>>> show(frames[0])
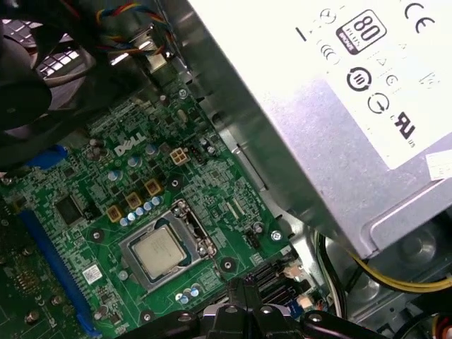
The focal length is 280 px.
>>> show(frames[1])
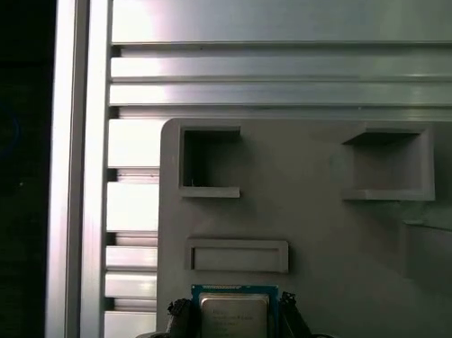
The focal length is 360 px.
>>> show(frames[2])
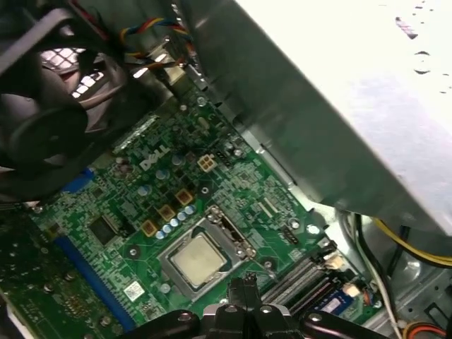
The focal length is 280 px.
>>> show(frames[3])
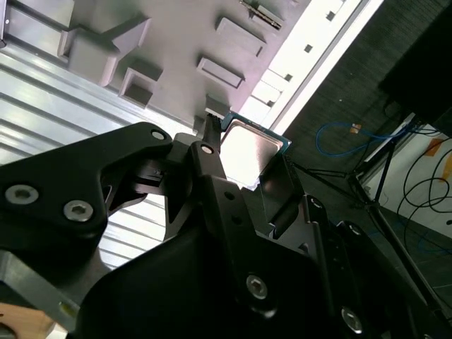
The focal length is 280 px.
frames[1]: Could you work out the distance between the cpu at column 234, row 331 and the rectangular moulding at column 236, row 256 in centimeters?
5.6 centimeters

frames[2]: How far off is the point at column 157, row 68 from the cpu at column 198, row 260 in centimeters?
14.2 centimeters

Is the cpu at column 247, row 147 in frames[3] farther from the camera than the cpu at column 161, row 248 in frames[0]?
No

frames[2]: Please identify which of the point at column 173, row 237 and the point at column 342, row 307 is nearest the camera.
The point at column 342, row 307

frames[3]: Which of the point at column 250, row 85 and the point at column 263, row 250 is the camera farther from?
The point at column 250, row 85

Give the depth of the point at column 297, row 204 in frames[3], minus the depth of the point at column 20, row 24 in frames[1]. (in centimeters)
-100.8 centimeters

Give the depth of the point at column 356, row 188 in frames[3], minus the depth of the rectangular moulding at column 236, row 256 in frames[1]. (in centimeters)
108.6 centimeters

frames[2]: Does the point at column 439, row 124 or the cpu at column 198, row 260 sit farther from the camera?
The cpu at column 198, row 260

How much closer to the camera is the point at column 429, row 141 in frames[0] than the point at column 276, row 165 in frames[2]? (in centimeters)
15.0 centimeters

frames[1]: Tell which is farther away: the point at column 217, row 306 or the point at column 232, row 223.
The point at column 232, row 223

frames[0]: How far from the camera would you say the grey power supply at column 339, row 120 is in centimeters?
7.5 centimeters

